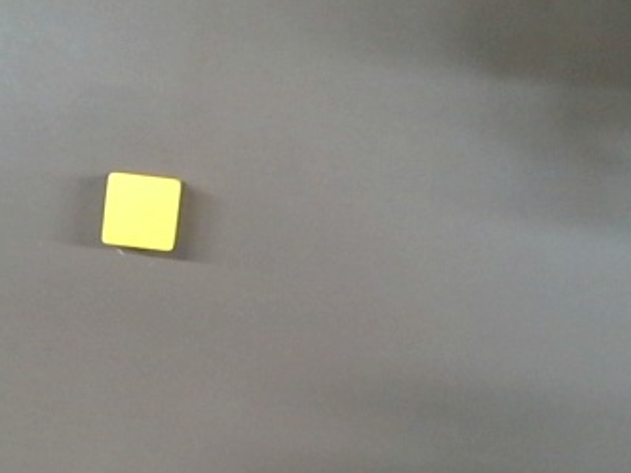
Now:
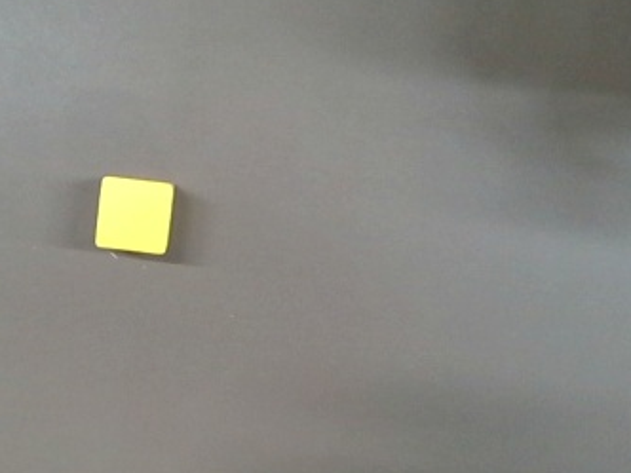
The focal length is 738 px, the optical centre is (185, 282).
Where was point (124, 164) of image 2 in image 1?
[131, 160]
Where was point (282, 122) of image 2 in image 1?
[290, 117]
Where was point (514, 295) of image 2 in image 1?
[525, 292]
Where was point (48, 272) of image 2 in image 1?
[54, 269]
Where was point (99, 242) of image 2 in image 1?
[106, 238]
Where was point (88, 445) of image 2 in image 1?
[94, 443]
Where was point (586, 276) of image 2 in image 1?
[598, 273]
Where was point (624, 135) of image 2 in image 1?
out of view
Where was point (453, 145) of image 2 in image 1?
[463, 140]
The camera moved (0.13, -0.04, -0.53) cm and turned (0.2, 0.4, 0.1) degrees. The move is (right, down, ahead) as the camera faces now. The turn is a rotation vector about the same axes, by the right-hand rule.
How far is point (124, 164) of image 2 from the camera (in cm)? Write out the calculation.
Same point in image 1: (131, 160)
Lens distortion: small
Without the rotation = (131, 160) rotated by (-0.2, -0.4, -0.1) degrees = (126, 163)
Disparity in x = 126 - 124 = 2 px, too small to triangulate
Estimated depth: about 55.6 cm
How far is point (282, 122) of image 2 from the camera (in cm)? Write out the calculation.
Same point in image 1: (290, 117)
Lens distortion: small
Without the rotation = (290, 117) rotated by (-0.2, -0.4, -0.1) degrees = (284, 120)
Disparity in x = 284 - 282 = 2 px, too small to triangulate
Estimated depth: about 55.0 cm
